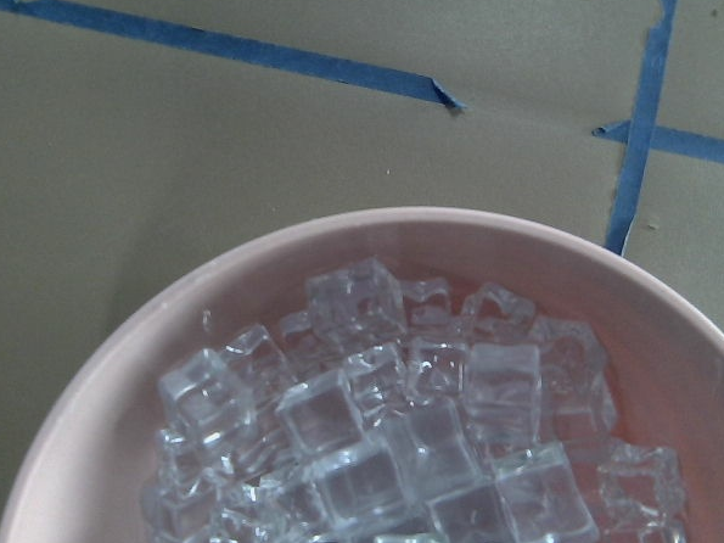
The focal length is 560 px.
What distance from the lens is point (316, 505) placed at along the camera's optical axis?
0.551 feet

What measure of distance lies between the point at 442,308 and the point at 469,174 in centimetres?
7.8

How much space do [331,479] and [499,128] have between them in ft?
0.511

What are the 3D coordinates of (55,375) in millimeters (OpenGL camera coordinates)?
(-127, -43, -233)

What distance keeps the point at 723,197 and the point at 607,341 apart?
0.378 ft

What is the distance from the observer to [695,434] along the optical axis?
6.34 inches

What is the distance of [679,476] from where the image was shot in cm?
17.1

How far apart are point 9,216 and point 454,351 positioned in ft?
0.632

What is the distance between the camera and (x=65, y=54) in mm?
237

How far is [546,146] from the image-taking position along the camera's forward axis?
23.7 cm

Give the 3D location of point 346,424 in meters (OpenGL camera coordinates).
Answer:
(-0.005, -0.047, -0.173)

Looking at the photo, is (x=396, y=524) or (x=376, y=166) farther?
(x=376, y=166)

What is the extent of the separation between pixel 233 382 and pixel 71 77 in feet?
0.511

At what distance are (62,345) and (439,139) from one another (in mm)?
180

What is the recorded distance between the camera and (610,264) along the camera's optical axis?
0.456 ft

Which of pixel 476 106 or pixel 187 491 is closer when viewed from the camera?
pixel 187 491

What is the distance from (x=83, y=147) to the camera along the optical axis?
0.236 meters

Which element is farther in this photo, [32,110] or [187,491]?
[32,110]

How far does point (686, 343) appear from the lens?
0.469 ft

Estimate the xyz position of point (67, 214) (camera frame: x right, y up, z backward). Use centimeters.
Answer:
(-12.4, 2.4, -23.5)

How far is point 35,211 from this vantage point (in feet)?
0.772
